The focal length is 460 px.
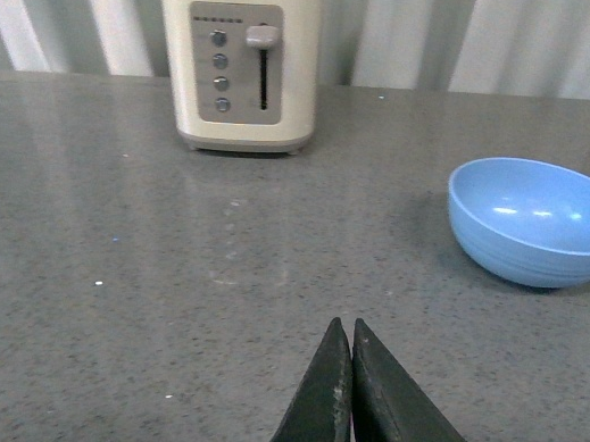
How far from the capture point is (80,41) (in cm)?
73.9

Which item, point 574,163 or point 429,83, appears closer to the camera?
point 574,163

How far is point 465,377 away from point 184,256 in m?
0.217

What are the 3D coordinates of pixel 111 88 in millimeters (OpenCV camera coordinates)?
(-276, -200, 692)

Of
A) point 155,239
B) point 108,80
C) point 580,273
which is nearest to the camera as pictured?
point 580,273

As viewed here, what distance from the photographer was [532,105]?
2.281ft

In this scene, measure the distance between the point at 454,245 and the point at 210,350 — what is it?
0.217m

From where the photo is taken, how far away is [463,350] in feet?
0.923

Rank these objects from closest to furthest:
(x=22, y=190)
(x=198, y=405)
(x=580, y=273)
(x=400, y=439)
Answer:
(x=400, y=439), (x=198, y=405), (x=580, y=273), (x=22, y=190)

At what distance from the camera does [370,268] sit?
0.346 m

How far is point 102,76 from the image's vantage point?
742 millimetres

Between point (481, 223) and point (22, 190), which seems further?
point (22, 190)

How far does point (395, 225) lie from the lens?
397 mm

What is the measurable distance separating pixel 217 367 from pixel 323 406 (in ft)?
0.685

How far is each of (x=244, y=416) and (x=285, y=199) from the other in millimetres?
229

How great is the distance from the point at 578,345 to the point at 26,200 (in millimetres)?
460

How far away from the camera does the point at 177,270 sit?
33.8 centimetres

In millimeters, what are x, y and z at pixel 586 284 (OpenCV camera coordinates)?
(221, 48, 338)

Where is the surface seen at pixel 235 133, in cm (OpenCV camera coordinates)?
(-6.1, -9.0, 47.4)

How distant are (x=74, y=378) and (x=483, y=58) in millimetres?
697

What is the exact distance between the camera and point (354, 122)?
60.6 centimetres

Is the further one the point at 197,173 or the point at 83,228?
the point at 197,173

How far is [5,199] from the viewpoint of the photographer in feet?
1.368
